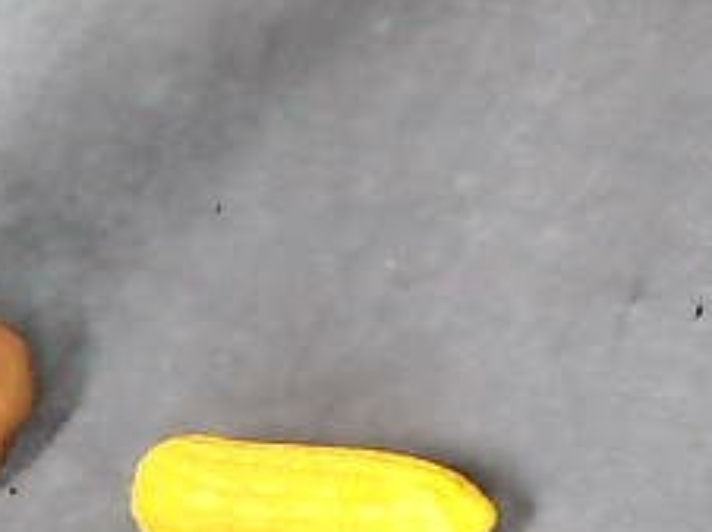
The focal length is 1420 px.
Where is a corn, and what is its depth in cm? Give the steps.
Location: (222, 498)
Opposite edges: (132, 491), (493, 523)
Span in the image = √((493 - 132)² + (523 - 491)²) = 362 px
Actual span ≈ 12.6 cm
Distance = focal length × actual span / span in the image = 1420 × 12.6 / 362 = 49.4 cm
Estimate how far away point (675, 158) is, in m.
0.515
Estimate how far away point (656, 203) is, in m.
0.510
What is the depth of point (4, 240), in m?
0.625
